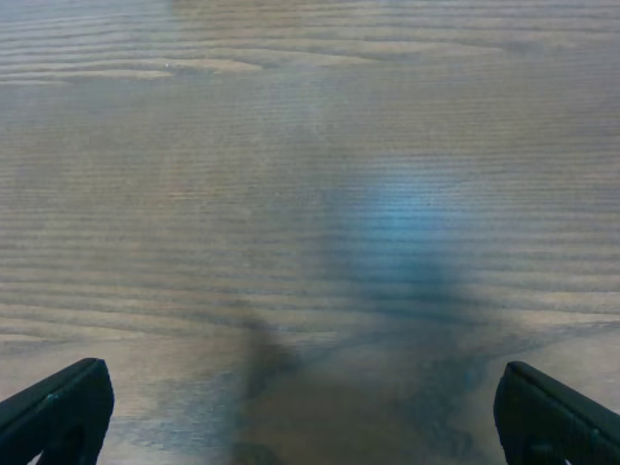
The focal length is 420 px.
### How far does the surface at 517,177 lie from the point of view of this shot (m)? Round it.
0.22

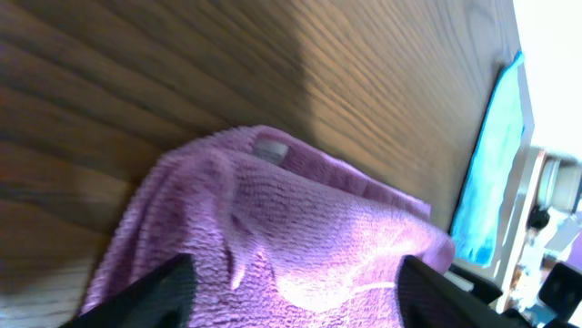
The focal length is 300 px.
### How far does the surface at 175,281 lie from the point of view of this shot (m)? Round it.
0.08

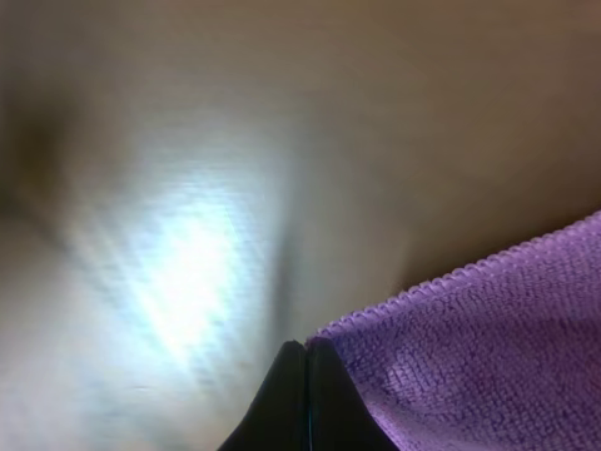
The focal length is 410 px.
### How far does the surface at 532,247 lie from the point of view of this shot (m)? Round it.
0.12

